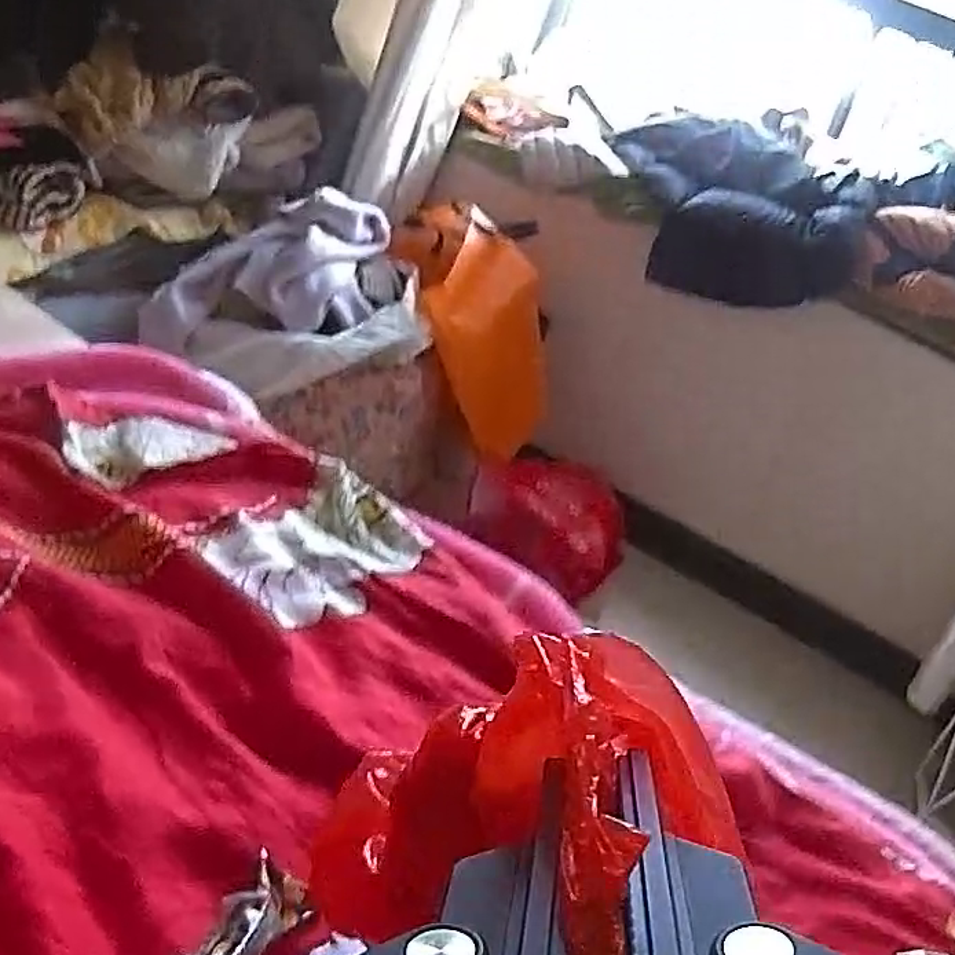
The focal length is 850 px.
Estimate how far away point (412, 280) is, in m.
1.464
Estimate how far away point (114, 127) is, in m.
1.194
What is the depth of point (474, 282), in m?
1.435
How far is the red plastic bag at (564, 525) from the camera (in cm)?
163.8
